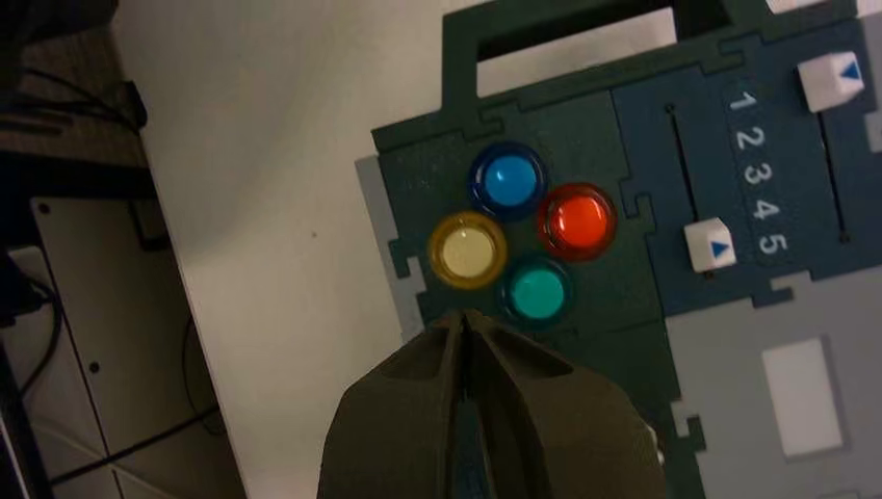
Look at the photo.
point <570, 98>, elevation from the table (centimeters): 8.6
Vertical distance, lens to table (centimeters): 27.4
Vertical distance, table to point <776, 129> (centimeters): 8.5
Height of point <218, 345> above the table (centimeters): 0.0
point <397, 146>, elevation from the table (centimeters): 8.6
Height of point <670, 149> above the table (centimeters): 8.6
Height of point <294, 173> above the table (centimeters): 0.0
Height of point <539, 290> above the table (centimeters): 9.4
